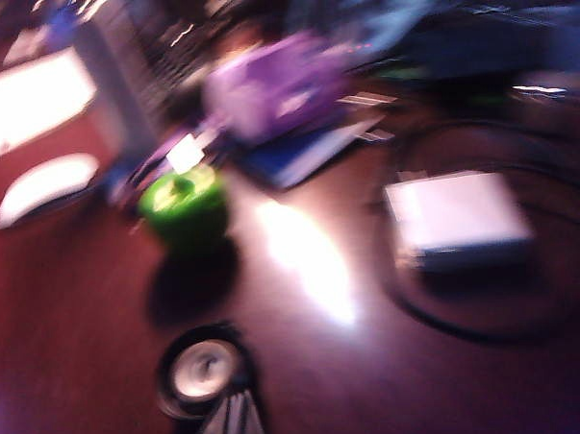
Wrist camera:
- Measured only along the gripper's pointing direction, how far away from the fingertips is the apple @ <184, 203>, in centimeters? Leave out the unit.
= 25.3
- Right or left: which way to slide the gripper toward the cap @ <202, 373>?
= left
- Determine if the end effector, advanced 19 centimeters along its pointing direction, would still be short of the cap @ <202, 373>.
= No.
- Is the apple @ <184, 203> within 5 centimeters of the gripper's line of approach?
= No.
